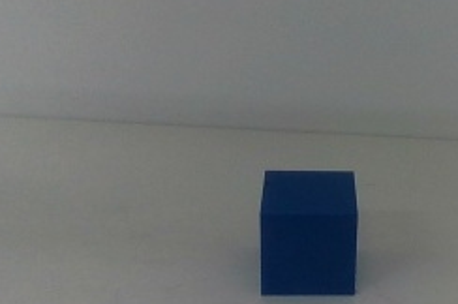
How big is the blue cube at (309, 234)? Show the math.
True span: about 6.6 cm
Edges: (309, 171), (309, 293)
Apparent span = 293 - 171 = 122 px
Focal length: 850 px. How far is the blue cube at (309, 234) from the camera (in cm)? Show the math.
Depth = focal length * true span / apparent span = 850 * 6.6 / 122 = 46.0 cm
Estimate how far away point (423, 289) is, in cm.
46.4
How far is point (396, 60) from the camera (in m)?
0.643
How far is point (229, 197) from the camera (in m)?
0.558
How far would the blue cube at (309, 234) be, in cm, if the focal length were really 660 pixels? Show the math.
Depth = focal length * true span / apparent span = 660 * 6.6 / 122 = 35.7 cm
